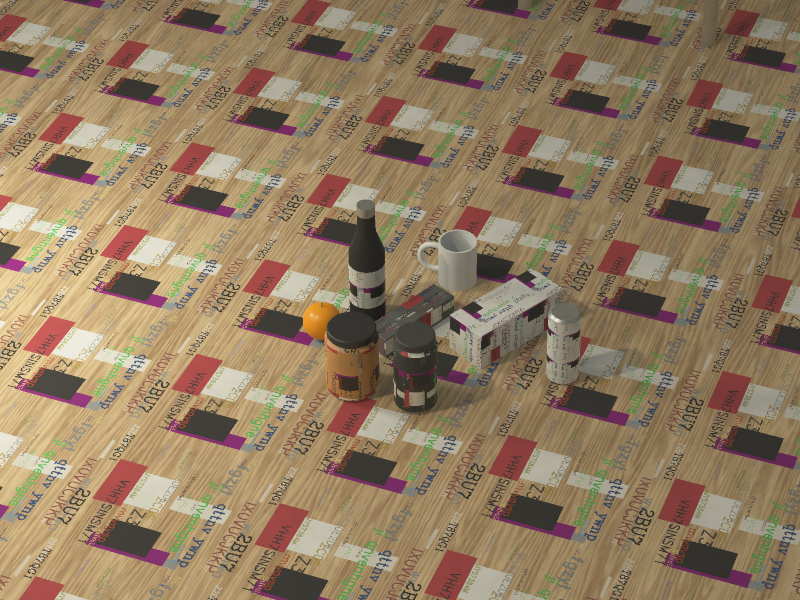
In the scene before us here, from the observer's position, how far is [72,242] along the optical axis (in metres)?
3.979

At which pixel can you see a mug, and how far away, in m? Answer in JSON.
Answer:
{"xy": [454, 260], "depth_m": 3.824}

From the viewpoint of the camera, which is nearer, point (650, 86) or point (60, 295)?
point (60, 295)

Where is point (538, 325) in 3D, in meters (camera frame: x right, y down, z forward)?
(0.229, 0.042, 3.760)

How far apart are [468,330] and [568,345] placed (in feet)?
0.562

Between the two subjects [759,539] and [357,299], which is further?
[357,299]

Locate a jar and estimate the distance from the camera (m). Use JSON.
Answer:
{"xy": [415, 367], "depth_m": 3.557}

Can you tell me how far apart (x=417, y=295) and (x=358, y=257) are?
0.145 m

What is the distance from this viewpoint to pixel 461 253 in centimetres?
381.4

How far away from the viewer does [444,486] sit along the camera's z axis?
3493mm

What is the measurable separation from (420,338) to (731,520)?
55.4cm

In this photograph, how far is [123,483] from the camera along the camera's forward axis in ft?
11.492

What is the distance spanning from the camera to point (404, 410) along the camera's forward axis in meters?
3.620

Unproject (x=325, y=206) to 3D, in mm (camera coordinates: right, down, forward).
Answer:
(-133, -167, 4057)

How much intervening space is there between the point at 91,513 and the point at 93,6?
146.8 centimetres

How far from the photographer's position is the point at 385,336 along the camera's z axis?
371.3 cm

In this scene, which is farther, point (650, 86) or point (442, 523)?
point (650, 86)

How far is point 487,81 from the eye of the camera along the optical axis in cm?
436.7

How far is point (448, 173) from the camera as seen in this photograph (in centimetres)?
413.3
